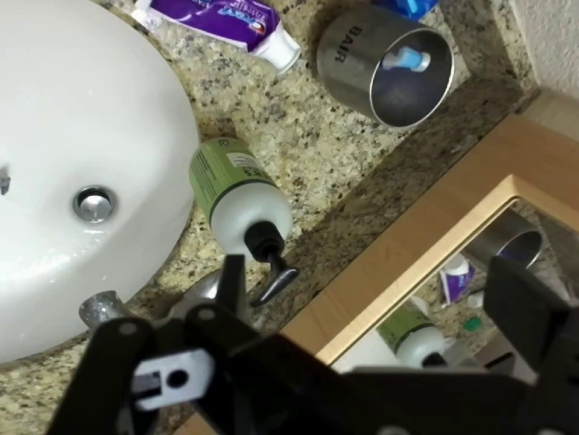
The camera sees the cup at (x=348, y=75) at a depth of 34.8cm.
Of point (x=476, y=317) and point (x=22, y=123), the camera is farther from point (x=476, y=317).
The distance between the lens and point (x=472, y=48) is 43.2cm.
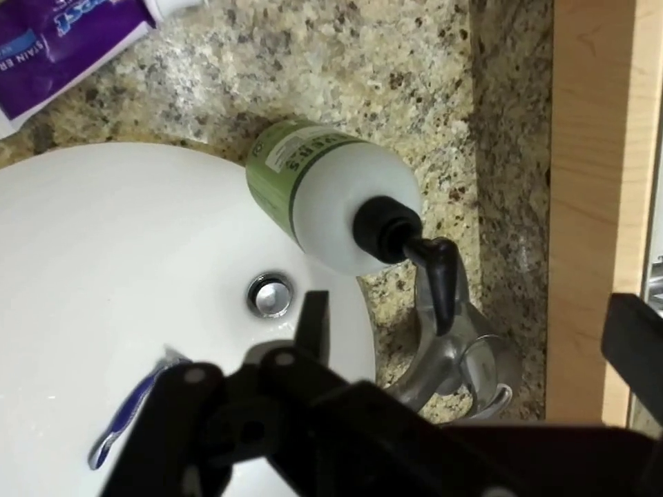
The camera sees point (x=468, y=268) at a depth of 43.7cm.
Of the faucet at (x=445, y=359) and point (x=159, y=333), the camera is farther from point (x=159, y=333).
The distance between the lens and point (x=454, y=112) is 38.1cm.
